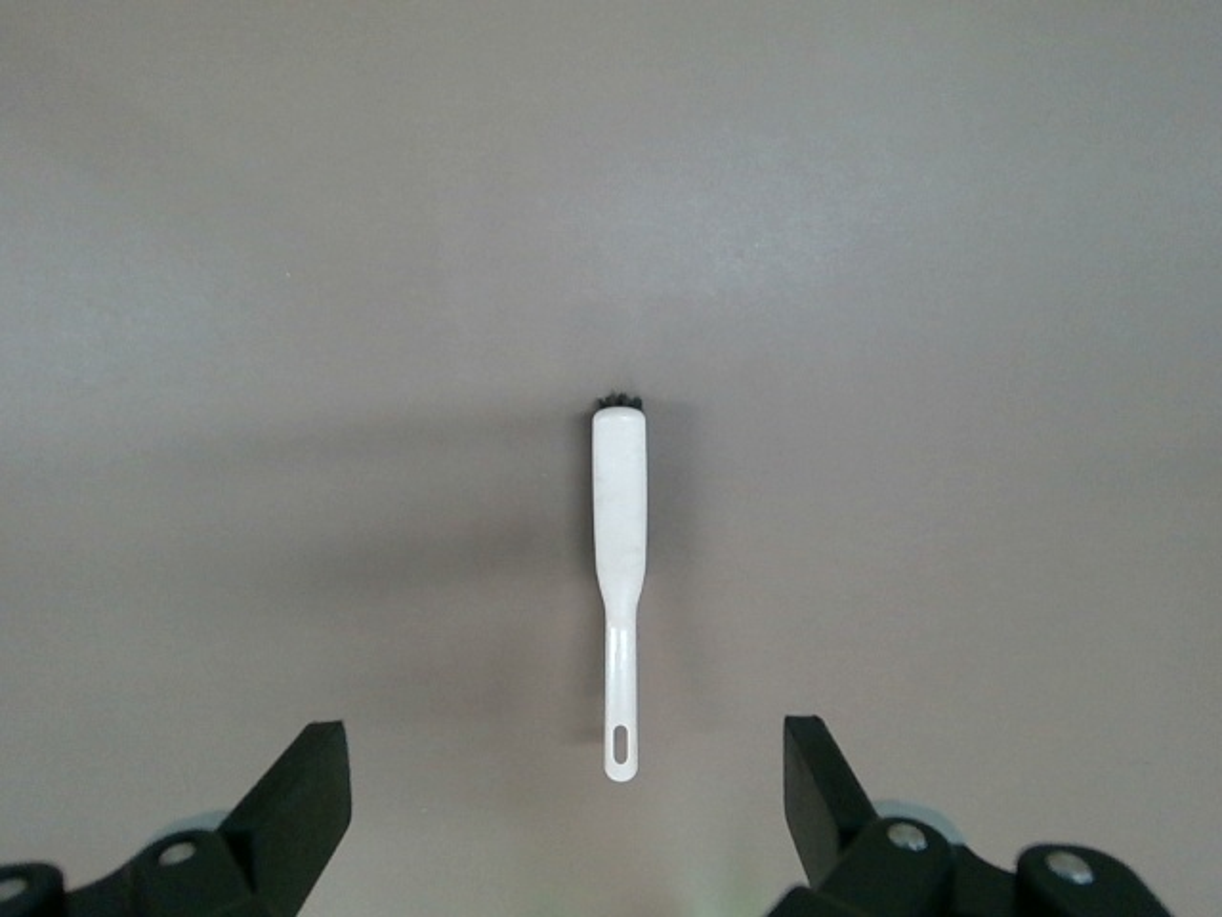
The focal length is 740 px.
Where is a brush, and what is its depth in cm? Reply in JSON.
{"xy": [621, 469], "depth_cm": 53.5}
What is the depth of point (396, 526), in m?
0.60
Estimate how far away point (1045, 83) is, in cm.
52.1
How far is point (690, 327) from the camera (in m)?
0.56
